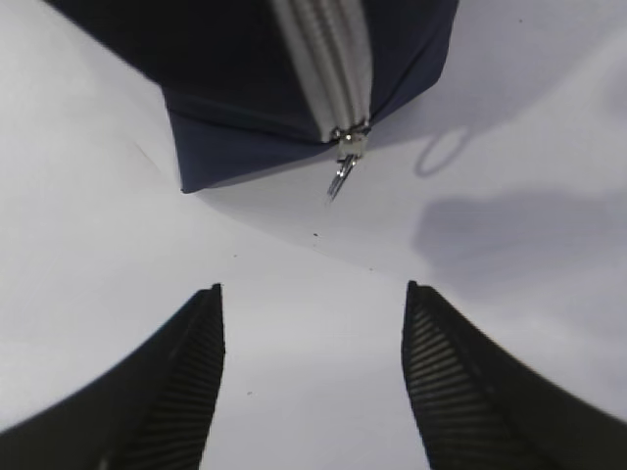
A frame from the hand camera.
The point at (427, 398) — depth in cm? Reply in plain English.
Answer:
It's 10.0 centimetres away.
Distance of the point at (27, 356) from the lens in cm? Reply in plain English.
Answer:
The camera is 24.1 centimetres from the point at (27, 356).
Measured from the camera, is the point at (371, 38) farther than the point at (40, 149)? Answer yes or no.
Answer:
no
